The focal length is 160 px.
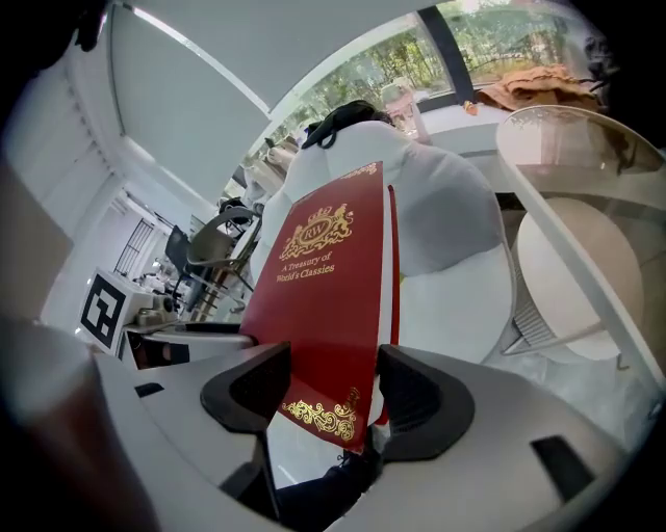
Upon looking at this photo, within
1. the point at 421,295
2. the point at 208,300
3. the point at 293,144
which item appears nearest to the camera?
the point at 421,295

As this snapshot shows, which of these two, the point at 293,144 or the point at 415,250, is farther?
the point at 293,144

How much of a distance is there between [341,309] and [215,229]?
1.322 metres

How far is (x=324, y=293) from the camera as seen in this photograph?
0.111 m

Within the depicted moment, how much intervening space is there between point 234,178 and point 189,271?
3.055 ft

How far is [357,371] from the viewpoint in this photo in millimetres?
79

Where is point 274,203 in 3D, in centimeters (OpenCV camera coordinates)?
(-24.9, -26.7, 60.3)

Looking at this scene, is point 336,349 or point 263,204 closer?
point 336,349

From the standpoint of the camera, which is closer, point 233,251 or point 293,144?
point 293,144

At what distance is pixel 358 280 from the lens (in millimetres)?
103

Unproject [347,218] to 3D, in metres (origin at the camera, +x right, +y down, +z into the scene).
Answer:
(0.011, -0.041, 0.128)

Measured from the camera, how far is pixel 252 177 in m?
0.776

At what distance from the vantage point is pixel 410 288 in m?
0.387

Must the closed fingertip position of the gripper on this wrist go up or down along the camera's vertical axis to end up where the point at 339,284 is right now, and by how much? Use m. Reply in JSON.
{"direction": "up", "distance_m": 0.041}

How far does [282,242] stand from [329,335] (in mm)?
108

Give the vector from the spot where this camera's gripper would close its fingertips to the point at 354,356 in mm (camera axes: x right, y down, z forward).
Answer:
(19, -1, -23)

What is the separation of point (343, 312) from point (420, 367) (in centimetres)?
5.5

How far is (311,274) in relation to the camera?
0.123 m

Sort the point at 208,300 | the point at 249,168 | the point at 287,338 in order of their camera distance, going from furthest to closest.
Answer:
1. the point at 208,300
2. the point at 249,168
3. the point at 287,338

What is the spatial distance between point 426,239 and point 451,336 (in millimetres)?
203

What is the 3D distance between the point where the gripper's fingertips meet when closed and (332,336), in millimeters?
14

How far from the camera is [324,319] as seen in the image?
104 mm

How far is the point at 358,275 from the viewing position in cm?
10.4

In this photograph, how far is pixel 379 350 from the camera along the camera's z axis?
0.080 metres

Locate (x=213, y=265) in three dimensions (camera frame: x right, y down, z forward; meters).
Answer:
(-0.680, -0.011, 0.764)

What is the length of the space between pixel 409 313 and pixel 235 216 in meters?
1.265

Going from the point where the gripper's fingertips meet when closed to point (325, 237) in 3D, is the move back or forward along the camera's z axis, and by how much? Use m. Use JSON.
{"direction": "forward", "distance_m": 0.025}
